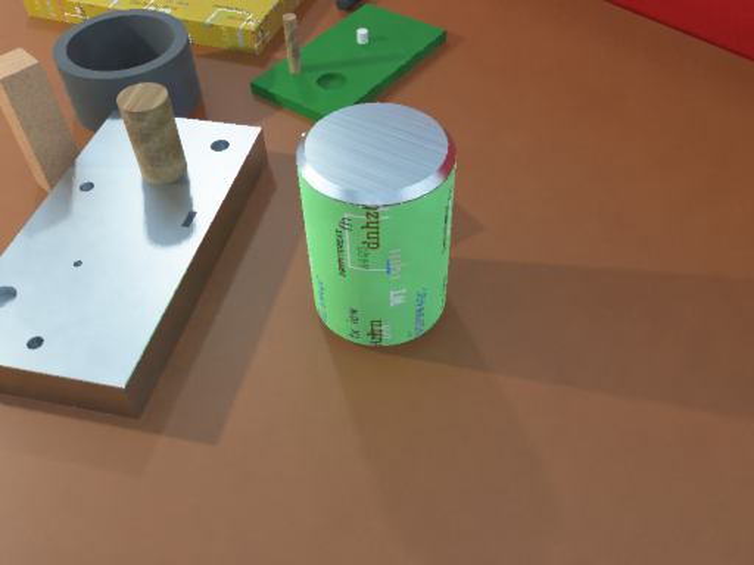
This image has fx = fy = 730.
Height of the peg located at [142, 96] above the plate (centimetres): 5.3
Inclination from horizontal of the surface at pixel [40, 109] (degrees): 90
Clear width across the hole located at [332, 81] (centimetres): 2.3
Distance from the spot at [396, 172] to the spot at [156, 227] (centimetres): 16.8
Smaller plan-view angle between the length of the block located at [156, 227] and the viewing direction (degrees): 14
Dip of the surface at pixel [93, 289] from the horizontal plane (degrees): 0
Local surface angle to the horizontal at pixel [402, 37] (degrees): 0
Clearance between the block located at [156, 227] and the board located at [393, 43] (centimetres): 5.4
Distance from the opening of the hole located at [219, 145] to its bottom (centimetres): 0.8
